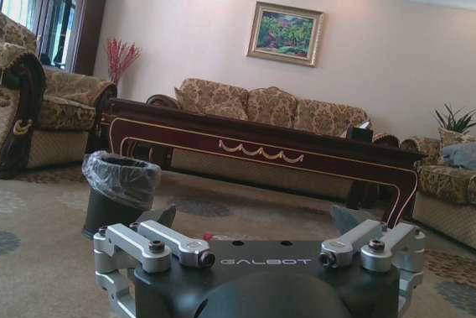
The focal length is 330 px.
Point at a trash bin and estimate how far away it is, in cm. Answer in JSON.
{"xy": [121, 182], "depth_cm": 108.9}
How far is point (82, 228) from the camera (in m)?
1.149
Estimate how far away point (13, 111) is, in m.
1.634
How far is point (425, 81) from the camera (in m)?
3.737
